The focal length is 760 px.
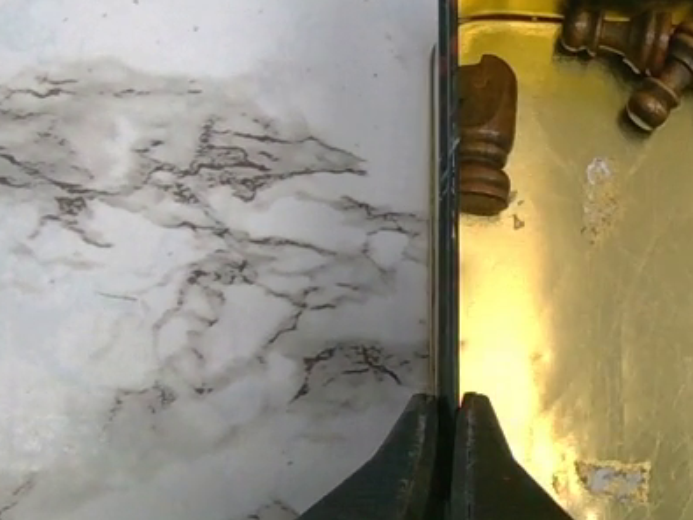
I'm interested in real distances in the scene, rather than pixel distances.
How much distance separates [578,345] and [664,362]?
2.3cm

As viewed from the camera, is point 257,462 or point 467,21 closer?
point 257,462

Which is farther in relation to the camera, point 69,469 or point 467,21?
point 467,21

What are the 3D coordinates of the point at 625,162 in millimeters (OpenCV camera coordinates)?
(73, -26, 192)

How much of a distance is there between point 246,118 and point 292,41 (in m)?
0.02

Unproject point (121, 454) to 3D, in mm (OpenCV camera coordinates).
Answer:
(-48, 43, 175)

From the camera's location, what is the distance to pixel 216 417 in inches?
7.09

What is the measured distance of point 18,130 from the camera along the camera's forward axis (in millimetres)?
183

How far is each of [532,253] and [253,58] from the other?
84 millimetres

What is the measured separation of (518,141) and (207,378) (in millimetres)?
96

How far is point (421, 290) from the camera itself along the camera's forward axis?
7.72 inches

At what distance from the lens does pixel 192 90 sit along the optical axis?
0.19 metres

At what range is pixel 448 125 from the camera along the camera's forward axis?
14.8 centimetres

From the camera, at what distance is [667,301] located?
0.18 meters

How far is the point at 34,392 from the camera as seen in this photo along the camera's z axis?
174 millimetres

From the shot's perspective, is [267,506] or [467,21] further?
[467,21]

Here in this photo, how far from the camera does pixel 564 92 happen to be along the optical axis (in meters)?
0.20

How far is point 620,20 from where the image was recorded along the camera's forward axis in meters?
0.20

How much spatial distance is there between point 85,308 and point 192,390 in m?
0.03

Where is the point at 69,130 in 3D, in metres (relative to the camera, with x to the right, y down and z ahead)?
(-0.060, -0.028, 0.185)
